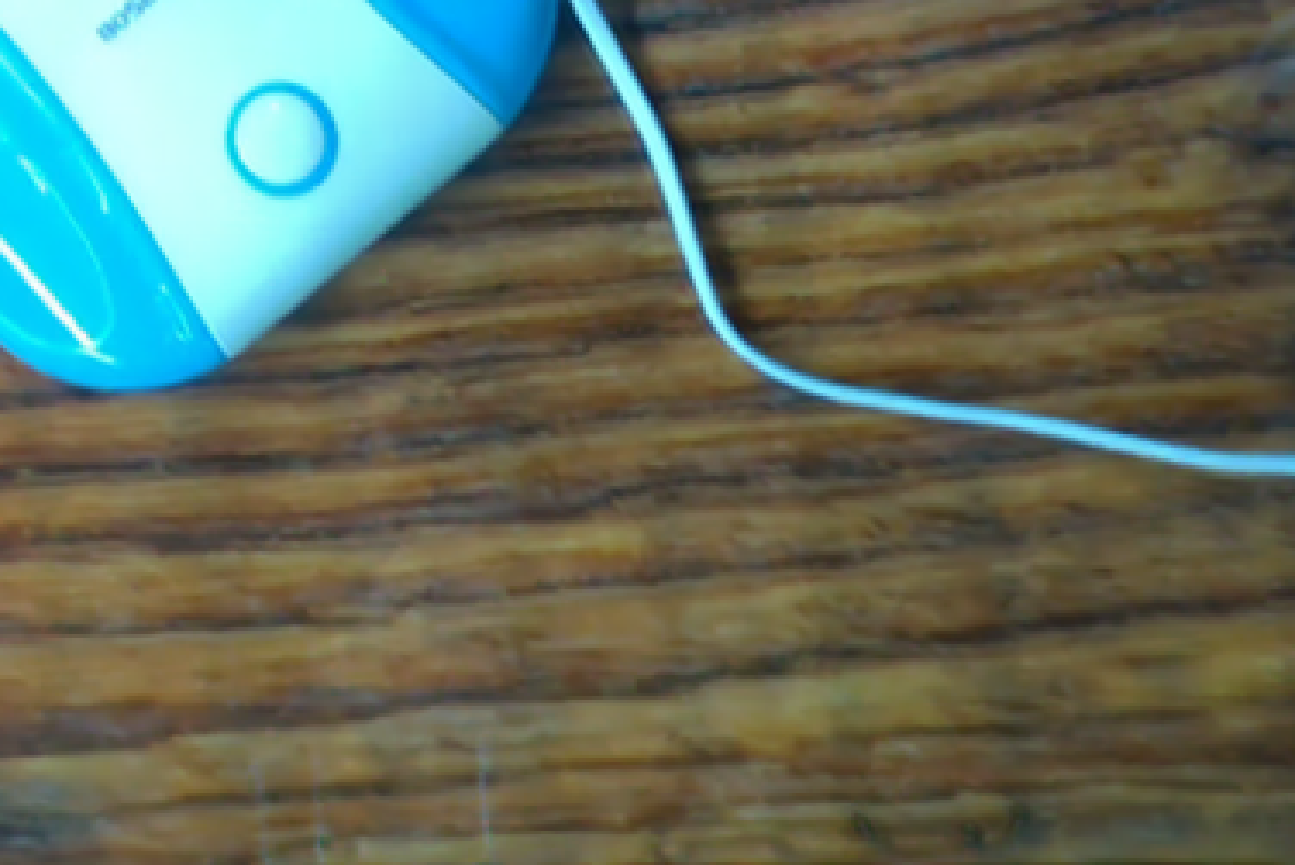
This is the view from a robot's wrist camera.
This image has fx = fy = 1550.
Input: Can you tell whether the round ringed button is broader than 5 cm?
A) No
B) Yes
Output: A) No
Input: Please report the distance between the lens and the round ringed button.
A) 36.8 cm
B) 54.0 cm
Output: A) 36.8 cm
